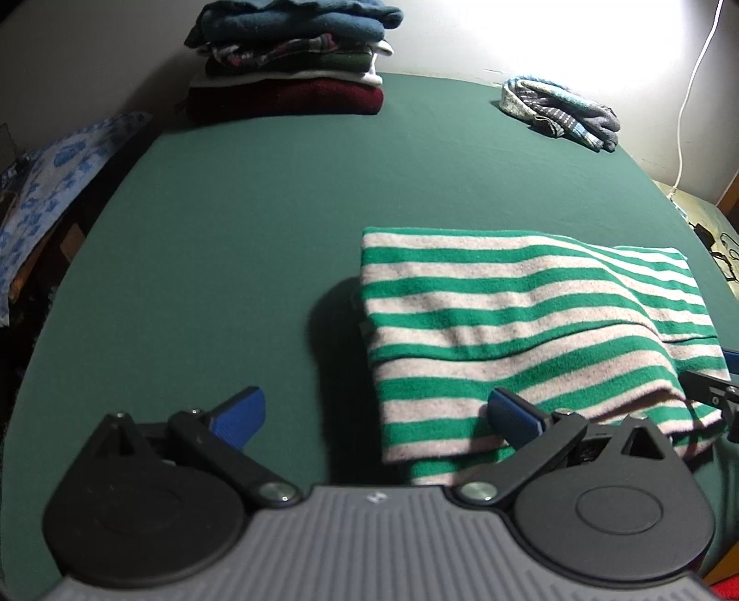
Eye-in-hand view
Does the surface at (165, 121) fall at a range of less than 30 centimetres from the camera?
no
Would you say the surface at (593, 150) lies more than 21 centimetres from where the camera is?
yes
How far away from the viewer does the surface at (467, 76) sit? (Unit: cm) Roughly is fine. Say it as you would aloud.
fifty-five centimetres
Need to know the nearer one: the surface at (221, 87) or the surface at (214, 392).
the surface at (214, 392)
